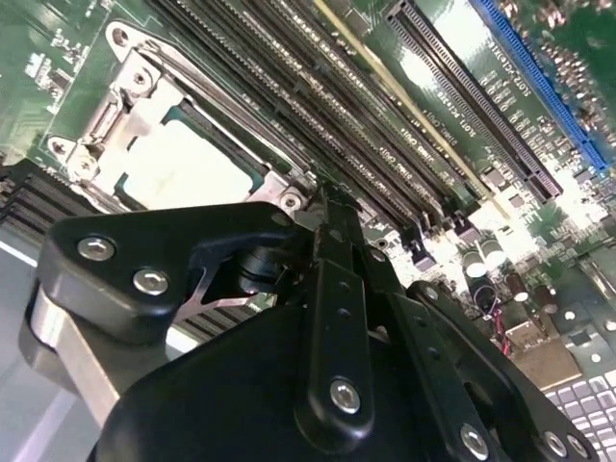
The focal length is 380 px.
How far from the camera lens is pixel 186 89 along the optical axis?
131mm

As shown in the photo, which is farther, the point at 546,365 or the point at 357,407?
the point at 546,365

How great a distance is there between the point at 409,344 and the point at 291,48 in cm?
9.6

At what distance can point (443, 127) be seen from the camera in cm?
13.4

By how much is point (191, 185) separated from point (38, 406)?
0.11 m

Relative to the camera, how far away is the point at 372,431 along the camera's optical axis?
6.5 centimetres

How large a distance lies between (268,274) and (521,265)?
12.1cm

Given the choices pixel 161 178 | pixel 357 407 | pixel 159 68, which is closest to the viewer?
pixel 357 407

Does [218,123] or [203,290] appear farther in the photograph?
[218,123]

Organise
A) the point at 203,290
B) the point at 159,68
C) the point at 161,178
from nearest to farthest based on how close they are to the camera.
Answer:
the point at 203,290, the point at 159,68, the point at 161,178

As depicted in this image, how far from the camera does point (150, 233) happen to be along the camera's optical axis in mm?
81

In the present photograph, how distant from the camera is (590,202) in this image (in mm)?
147

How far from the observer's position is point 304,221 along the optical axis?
12.7 cm

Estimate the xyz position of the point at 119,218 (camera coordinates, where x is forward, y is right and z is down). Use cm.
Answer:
(8.0, -3.9, -0.2)

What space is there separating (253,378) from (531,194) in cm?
13.3

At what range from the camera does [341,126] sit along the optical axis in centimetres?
13.7

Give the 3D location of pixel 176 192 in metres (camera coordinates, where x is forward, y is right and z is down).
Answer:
(0.152, -0.052, -0.015)

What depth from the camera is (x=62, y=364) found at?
0.244 feet

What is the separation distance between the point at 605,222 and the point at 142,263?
0.17 meters

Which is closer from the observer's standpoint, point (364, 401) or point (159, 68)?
point (364, 401)

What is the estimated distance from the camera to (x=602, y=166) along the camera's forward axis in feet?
0.42

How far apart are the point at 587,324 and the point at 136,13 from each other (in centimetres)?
20.7

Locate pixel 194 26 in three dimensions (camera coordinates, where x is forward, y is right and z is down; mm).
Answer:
(121, -36, -65)
